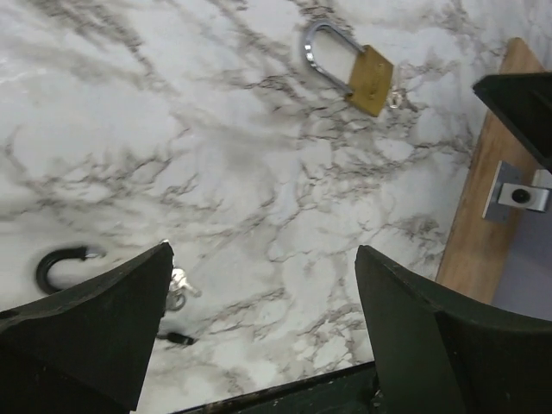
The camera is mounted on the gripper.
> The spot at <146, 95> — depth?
Somewhere near 9.1 inches.
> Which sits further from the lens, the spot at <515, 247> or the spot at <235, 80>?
the spot at <515, 247>
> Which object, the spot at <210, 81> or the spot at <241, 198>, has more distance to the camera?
Looks like the spot at <241, 198>.
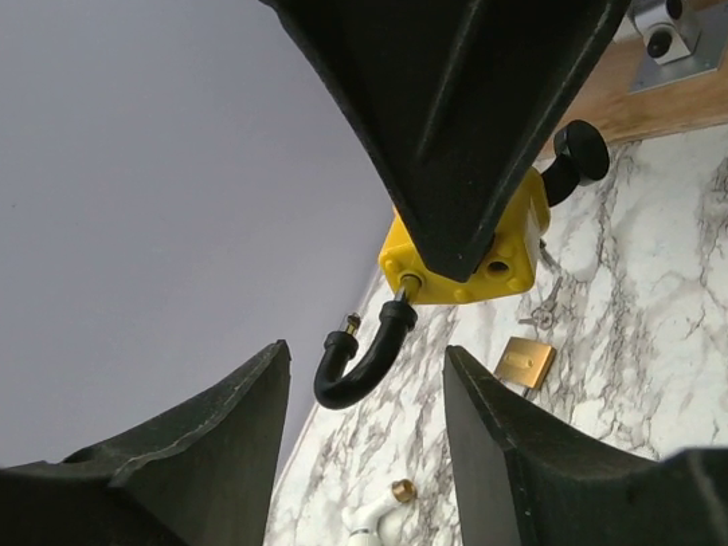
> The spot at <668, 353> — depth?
Somewhere near 16.3 inches.
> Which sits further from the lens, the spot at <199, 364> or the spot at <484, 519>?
the spot at <199, 364>
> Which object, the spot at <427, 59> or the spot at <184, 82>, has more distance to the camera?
Looks like the spot at <184, 82>.
